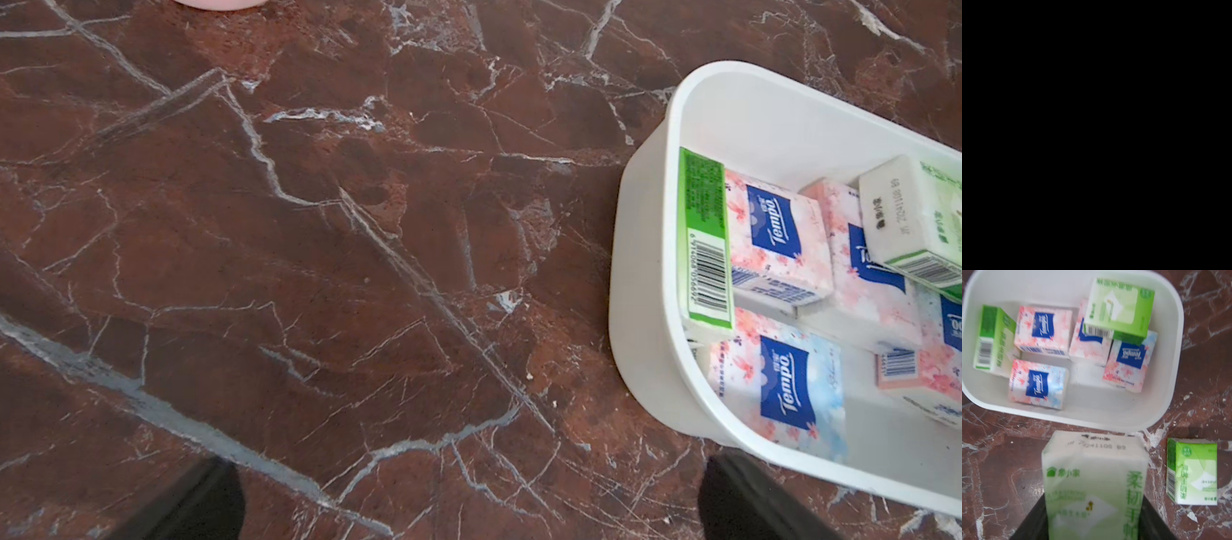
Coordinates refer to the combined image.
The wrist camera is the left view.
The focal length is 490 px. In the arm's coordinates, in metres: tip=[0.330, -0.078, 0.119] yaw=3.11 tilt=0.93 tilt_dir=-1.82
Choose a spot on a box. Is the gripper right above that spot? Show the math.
Box: at (642, 226)
Spot straight below the gripper: (394, 462)
Error right in the picture: about 0.094 m
Error up in the picture: about 0.085 m
Picture right, in the arm's axes = (cos(yaw), sin(yaw)) = (cos(3.11), sin(3.11)) = (-1.000, 0.032)
Picture up, in the arm's axes = (-sin(yaw), cos(yaw)) = (-0.032, -1.000)
Move = error right * picture right + error up * picture up = 0.094 * (-1.000, 0.032) + 0.085 * (-0.032, -1.000) = (-0.097, -0.082) m
Goal = tip + move = (0.330, -0.078) + (-0.097, -0.082) = (0.233, -0.160) m
Length of the move = sqrt((-0.097)^2 + (-0.082)^2) = 0.127 m
Lined up (within 0.02 m)? 0.127 >= 0.02, so no
